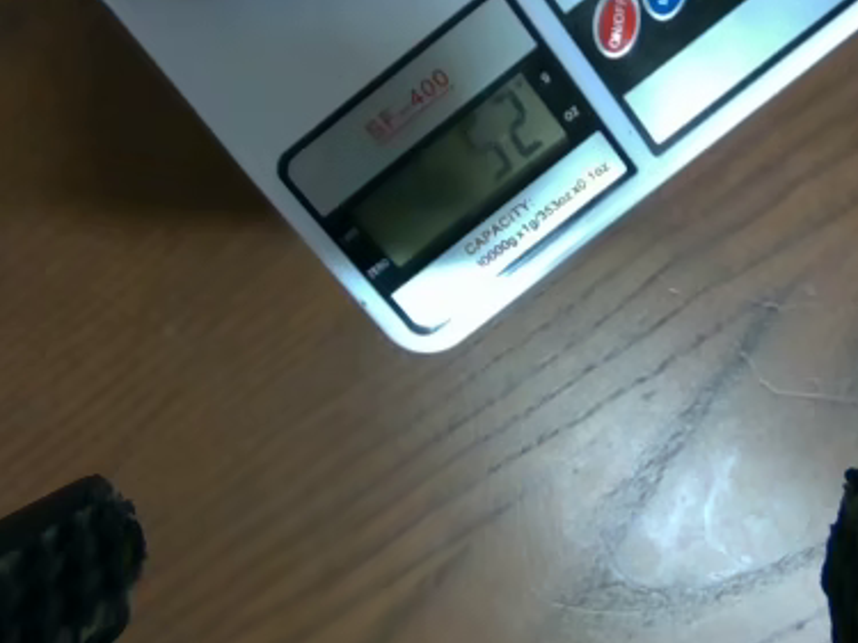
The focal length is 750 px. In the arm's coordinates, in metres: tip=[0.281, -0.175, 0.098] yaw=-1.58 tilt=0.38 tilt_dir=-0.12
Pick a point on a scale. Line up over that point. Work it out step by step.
Scale: pixel (477, 72)
Going straight down, the gripper lands at: (467, 358)
Error right in the picture: about 0.001 m
Error up in the picture: about 0.073 m
Picture right, in the arm's axes = (cos(yaw), sin(yaw)) = (cos(-1.58), sin(-1.58)) = (-0.009, -1.000)
Picture up, in the arm's axes = (-sin(yaw), cos(yaw)) = (1.000, -0.009)
Move = error right * picture right + error up * picture up = 0.001 * (-0.009, -1.000) + 0.073 * (1.000, -0.009) = (0.073, -0.002) m
New position = tip + move = (0.281, -0.175) + (0.073, -0.002) = (0.354, -0.177) m
Length of the move = sqrt(0.073^2 + (-0.002)^2) = 0.073 m
Lined up before moving (within 0.02 m)? 0.073 >= 0.02, so no
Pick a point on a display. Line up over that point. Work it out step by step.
Display: pixel (467, 172)
Going straight down, the gripper lands at: (467, 358)
Error right in the picture: about 0.000 m
Error up in the picture: about 0.049 m
Picture right, in the arm's axes = (cos(yaw), sin(yaw)) = (cos(-1.58), sin(-1.58)) = (-0.009, -1.000)
Picture up, in the arm's axes = (-sin(yaw), cos(yaw)) = (1.000, -0.009)
Move = error right * picture right + error up * picture up = 0.000 * (-0.009, -1.000) + 0.049 * (1.000, -0.009) = (0.049, 0.000) m
New position = tip + move = (0.281, -0.175) + (0.049, 0.000) = (0.330, -0.175) m
Length of the move = sqrt(0.049^2 + 0.000^2) = 0.049 m
Lined up before moving (within 0.02 m)? 0.049 >= 0.02, so no
